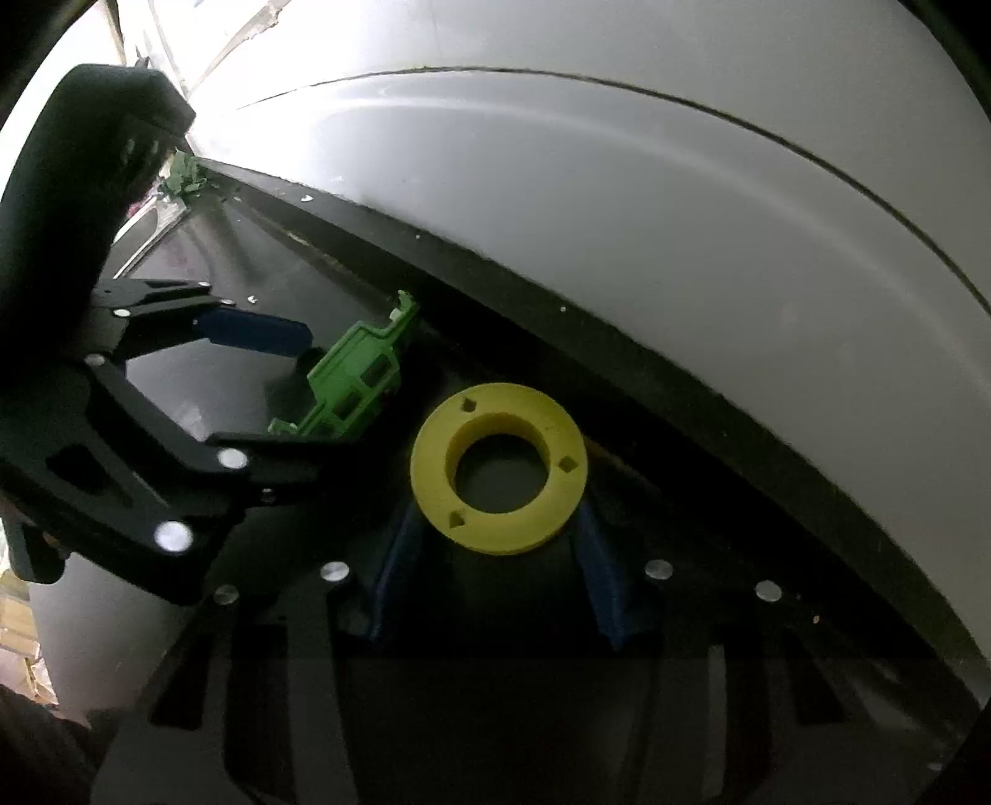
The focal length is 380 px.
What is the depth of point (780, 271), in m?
0.065
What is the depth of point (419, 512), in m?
0.111
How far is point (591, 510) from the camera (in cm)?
10.3
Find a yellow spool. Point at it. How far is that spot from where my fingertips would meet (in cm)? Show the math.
Where the fingertips would meet: pixel (502, 511), depth ≈ 12.9 cm
Yellow spool: pixel (490, 409), depth ≈ 12.6 cm
Ahead = object depth − fingertip depth = 12.6 − 12.9 = -0.3 cm
Right of the fingertips ≈ -0.4 cm
Down from the fingertips ≈ -3.6 cm
Distance = √(ahead² + right² + down²) = √((-0.3)² + (-0.4)² + (-3.6)²) = 3.6 cm
